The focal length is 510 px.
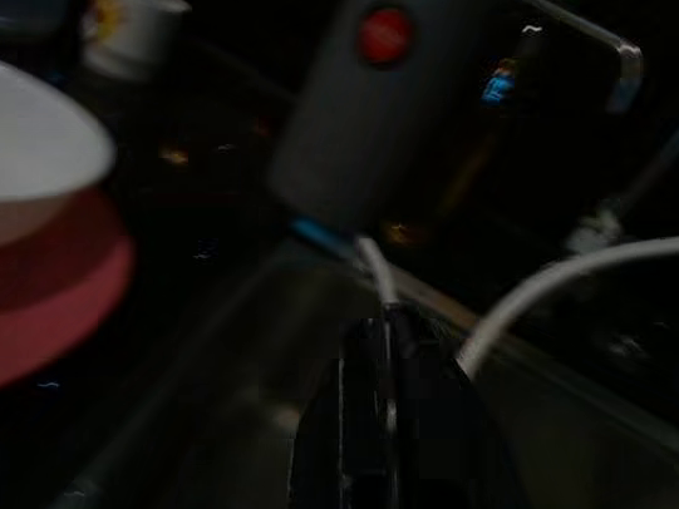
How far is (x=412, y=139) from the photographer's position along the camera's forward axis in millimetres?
395

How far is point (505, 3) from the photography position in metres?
0.365

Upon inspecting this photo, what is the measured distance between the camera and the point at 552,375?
425 millimetres

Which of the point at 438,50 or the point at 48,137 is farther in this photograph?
the point at 438,50

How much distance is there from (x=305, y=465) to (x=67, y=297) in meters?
0.185

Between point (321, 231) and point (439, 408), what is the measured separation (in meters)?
0.354

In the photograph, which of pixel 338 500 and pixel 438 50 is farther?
pixel 438 50

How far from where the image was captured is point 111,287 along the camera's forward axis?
0.232 m

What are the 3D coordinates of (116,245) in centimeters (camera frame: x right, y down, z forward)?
(-11.4, -0.5, 25.8)

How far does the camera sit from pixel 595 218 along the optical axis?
1.433 feet

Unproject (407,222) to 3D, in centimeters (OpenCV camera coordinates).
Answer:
(6.3, -3.0, 47.3)

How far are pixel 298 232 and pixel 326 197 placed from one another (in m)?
0.039

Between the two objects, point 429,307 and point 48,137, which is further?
point 429,307

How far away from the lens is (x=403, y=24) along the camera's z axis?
1.161 feet

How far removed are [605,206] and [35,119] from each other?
429 mm

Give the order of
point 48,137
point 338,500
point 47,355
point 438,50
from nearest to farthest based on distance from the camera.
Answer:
point 338,500 → point 47,355 → point 48,137 → point 438,50

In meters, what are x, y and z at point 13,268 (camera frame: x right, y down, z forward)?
(-0.143, 0.006, 0.220)

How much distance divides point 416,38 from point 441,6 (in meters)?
0.026

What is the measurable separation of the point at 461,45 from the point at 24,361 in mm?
331

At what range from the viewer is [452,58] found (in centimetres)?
36.6

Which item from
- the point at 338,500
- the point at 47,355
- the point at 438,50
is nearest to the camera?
the point at 338,500

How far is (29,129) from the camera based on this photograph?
0.828ft

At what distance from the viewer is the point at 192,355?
258mm
